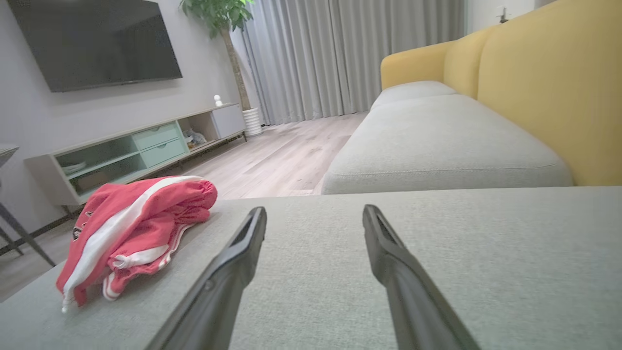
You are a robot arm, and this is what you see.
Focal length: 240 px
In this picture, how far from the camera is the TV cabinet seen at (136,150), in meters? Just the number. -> 1.89
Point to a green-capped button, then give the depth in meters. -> No green-capped button in this image.
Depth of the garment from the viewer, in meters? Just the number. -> 0.32
